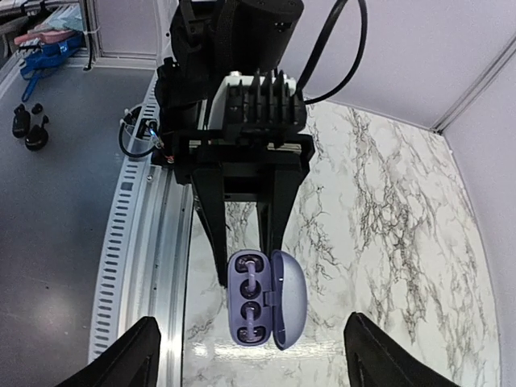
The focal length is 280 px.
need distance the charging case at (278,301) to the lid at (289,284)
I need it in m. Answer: ~0.013 meters
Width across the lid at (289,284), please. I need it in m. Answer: ~0.018 meters
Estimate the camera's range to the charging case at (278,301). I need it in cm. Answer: ~15.2 centimeters
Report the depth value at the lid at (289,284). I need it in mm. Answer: ~150 millimeters
